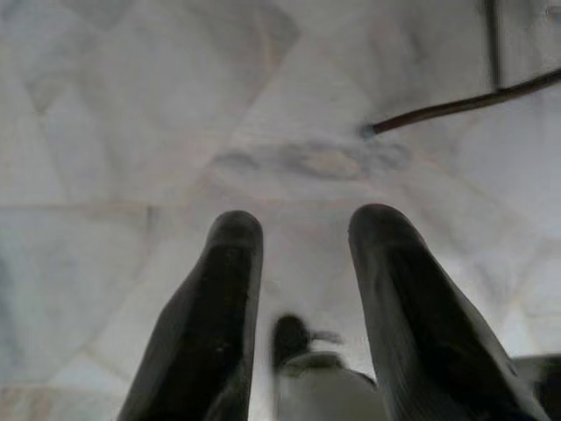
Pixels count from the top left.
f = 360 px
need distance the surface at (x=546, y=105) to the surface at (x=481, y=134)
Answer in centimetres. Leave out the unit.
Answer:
19.6
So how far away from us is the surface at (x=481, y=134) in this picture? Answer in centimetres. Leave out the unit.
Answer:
74.0
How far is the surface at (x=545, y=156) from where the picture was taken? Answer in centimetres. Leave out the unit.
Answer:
75.0
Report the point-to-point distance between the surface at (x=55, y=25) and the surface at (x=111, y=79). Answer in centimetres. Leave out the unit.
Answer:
21.9
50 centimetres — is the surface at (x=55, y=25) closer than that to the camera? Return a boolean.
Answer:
False
